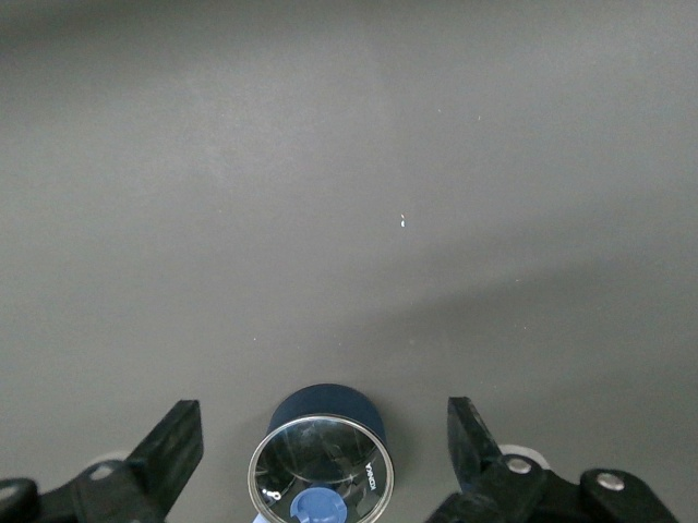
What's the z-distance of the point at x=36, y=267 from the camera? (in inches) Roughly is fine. It's roughly 20in from the lens.
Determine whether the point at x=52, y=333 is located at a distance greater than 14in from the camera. yes
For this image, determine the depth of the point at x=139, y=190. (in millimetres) Its depth is about 500mm.
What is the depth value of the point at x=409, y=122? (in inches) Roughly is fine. Roughly 19in from the viewpoint.
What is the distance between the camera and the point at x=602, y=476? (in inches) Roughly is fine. About 4in.
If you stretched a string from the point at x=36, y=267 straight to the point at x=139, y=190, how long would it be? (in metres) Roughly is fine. Roughly 0.17m.
